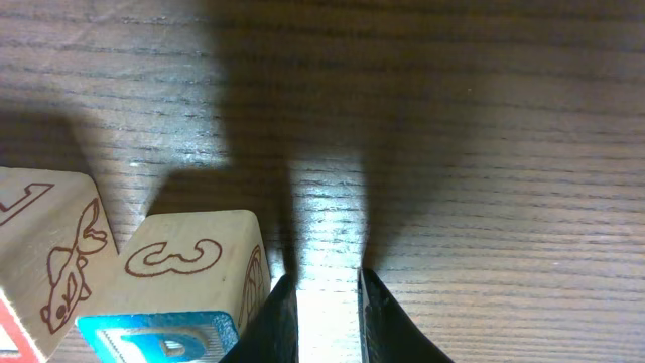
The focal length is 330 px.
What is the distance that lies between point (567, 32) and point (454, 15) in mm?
23

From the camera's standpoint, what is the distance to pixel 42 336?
6.6 cm

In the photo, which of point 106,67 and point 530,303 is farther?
point 530,303

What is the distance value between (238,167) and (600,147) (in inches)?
3.36

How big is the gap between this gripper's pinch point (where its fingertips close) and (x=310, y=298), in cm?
0.8

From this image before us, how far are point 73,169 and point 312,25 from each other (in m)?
0.066

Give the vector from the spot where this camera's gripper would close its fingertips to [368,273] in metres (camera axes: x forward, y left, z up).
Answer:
(-0.007, -0.013, 0.010)

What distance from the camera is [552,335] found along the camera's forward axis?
0.371ft

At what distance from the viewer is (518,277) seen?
0.322 feet

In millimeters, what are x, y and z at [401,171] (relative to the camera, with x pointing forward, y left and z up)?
(79, -20, 2)

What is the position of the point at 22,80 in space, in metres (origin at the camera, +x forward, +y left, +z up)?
(0.067, 0.061, 0.021)

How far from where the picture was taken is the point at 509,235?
3.52 inches

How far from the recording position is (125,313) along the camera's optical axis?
0.061 m

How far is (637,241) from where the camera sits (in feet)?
0.298

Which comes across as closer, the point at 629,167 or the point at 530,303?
the point at 629,167

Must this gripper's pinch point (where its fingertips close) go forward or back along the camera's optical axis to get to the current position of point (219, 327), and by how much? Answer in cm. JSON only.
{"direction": "back", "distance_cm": 3.2}

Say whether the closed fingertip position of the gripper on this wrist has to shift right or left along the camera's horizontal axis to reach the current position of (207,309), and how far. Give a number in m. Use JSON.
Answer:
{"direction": "left", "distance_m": 0.021}

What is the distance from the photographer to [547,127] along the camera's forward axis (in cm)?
7.3

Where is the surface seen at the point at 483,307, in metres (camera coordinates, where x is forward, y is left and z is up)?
(0.105, -0.053, -0.041)

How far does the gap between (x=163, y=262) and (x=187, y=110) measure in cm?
3.3

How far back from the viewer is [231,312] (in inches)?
2.44

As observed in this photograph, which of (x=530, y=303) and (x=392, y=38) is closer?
(x=392, y=38)

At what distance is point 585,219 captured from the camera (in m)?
0.087

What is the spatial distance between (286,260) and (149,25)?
0.214ft

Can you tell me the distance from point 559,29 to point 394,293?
0.258ft
